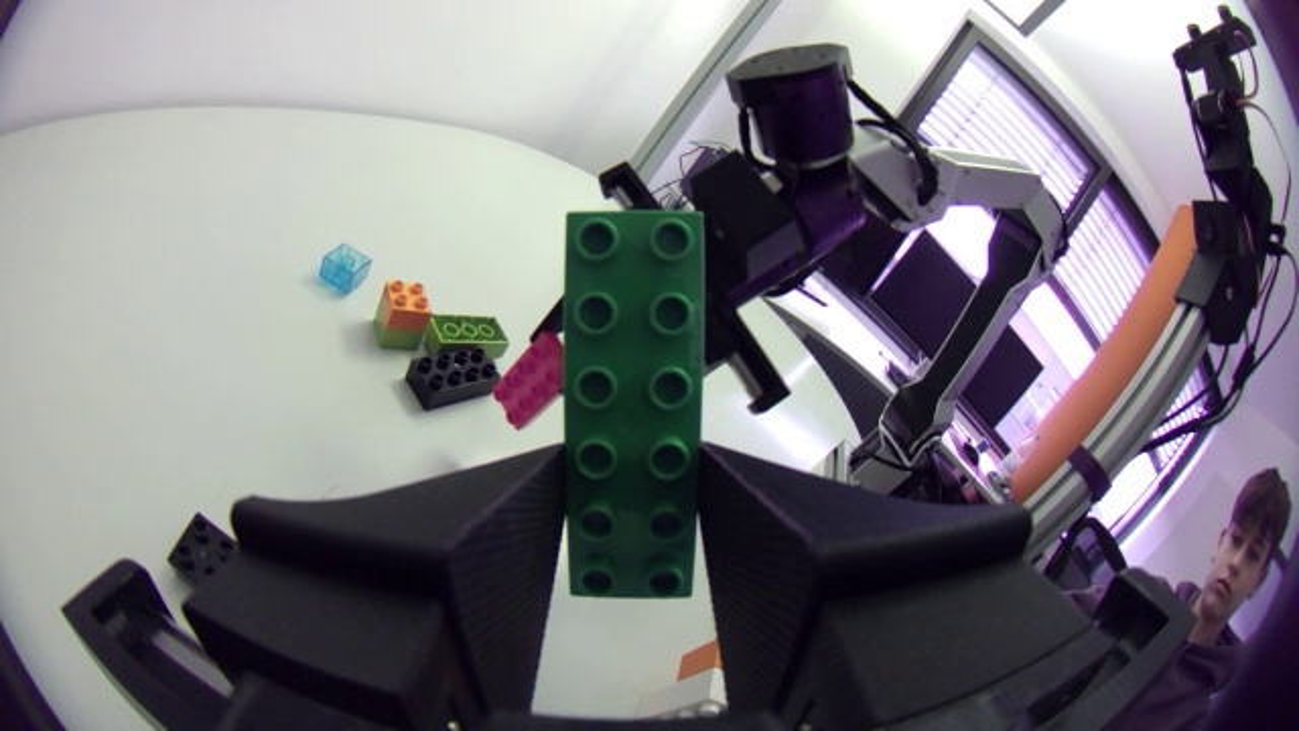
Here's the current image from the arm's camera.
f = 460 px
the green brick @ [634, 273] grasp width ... 31 mm.
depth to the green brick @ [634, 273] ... 104 mm.
